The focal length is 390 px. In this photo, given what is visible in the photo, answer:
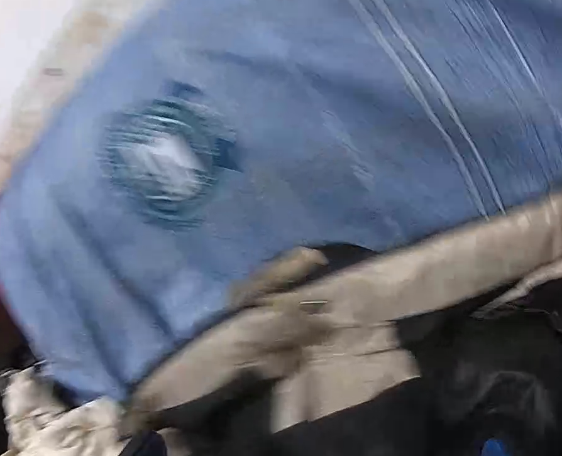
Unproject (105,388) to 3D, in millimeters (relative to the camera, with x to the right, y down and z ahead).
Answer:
(-281, 232, 520)

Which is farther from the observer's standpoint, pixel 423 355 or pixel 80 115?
pixel 80 115

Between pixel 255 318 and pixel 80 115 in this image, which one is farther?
pixel 80 115

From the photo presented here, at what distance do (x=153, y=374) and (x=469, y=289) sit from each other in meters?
0.26

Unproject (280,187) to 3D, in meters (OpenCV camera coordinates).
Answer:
(-0.001, -0.033, 0.317)

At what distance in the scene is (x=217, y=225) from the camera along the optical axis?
13.95 inches

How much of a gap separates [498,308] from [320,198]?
15.8cm

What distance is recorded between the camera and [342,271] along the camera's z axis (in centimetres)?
23.8

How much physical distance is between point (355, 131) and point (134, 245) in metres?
0.26

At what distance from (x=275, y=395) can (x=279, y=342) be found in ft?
0.14

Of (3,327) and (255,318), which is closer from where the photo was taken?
(255,318)

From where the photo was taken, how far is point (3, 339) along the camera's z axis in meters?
0.66

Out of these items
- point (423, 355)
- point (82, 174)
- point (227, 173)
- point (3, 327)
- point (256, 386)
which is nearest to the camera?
point (423, 355)

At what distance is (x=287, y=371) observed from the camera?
271mm

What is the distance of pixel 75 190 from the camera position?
40.8cm

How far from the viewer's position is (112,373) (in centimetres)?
49.6

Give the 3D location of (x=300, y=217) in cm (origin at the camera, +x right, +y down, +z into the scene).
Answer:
(1.6, -0.9, 31.9)

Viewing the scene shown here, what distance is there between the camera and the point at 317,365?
0.26 meters

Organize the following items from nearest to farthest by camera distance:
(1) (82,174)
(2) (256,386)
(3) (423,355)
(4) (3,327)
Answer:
1. (3) (423,355)
2. (2) (256,386)
3. (1) (82,174)
4. (4) (3,327)

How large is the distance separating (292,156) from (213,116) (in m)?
0.08

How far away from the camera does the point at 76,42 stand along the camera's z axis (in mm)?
555

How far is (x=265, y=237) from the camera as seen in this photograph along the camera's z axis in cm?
33.9

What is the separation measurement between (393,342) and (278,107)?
0.631ft
